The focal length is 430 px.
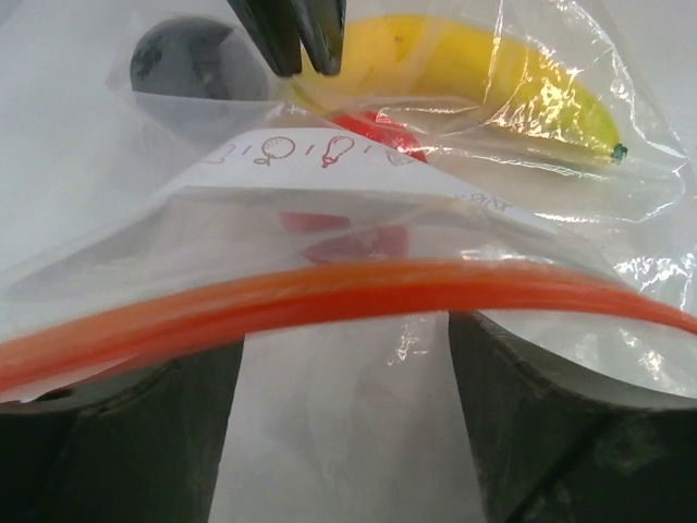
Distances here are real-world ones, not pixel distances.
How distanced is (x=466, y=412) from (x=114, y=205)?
23.1cm

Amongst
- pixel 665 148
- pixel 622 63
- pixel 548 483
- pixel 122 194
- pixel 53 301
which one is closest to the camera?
pixel 548 483

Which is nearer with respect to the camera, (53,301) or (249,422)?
(249,422)

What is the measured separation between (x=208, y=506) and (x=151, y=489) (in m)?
0.039

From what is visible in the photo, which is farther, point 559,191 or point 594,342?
point 559,191

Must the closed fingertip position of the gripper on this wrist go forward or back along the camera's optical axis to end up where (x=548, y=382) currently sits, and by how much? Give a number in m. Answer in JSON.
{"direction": "back", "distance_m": 0.069}

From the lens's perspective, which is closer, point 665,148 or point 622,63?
point 665,148

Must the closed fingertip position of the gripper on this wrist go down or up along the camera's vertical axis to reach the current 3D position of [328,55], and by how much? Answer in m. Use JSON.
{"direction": "up", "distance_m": 0.084}

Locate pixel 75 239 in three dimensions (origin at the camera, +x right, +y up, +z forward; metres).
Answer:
(-0.163, 0.014, 0.247)

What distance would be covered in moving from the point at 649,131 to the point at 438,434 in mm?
140

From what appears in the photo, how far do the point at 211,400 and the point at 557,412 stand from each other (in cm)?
8.6

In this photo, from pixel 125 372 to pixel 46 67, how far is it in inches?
15.92

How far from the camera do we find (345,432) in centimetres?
15.1

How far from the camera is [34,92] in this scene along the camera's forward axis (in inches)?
13.94

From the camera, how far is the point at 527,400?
0.276ft

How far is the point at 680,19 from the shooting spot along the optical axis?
7.07 inches

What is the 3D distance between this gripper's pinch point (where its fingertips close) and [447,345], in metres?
0.039

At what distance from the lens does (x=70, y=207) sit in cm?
26.7

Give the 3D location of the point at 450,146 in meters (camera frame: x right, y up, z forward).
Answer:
(0.043, 0.051, 0.185)

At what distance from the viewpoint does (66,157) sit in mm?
294

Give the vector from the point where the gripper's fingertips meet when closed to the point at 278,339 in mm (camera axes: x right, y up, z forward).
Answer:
(-28, -13, 27)

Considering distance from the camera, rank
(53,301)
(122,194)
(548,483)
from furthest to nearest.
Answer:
(122,194)
(53,301)
(548,483)

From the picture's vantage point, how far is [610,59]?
0.182 meters

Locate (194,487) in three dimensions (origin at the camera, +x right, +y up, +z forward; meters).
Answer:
(-0.038, -0.055, 0.102)

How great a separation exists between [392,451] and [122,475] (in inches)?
3.71

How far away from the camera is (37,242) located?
0.262 meters

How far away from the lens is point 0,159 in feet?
1.060
